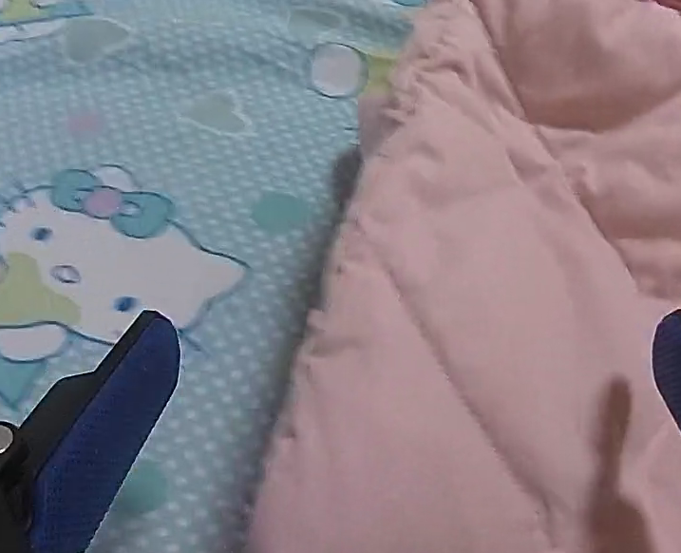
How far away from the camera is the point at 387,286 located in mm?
130

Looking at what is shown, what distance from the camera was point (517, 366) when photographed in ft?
0.410

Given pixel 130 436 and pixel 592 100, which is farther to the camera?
pixel 592 100

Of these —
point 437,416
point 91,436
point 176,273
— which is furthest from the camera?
point 176,273

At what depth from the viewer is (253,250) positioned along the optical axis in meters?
0.230

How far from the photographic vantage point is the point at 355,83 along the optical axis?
11.28 inches

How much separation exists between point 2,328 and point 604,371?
19.1 centimetres

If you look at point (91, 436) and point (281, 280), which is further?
point (281, 280)

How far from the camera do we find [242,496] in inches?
7.13

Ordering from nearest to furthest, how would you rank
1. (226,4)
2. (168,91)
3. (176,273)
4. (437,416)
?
(437,416), (176,273), (168,91), (226,4)

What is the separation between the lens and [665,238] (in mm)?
147

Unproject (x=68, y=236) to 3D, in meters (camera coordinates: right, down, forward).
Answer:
(-0.106, -0.011, 0.210)

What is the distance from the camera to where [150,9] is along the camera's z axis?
0.275 m

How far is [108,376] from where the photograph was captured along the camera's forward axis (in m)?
0.090

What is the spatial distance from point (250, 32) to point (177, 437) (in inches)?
8.12

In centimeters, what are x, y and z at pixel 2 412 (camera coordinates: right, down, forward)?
(-11.4, 5.1, 17.0)

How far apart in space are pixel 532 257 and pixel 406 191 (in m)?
0.035

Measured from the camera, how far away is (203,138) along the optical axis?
25.0 centimetres

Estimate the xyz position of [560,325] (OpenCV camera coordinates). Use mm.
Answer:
(51, 13, 131)

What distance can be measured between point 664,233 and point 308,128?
0.565 ft

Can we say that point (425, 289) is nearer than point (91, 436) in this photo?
No

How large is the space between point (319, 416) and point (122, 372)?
0.044 meters

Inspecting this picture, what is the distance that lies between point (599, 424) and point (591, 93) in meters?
0.098
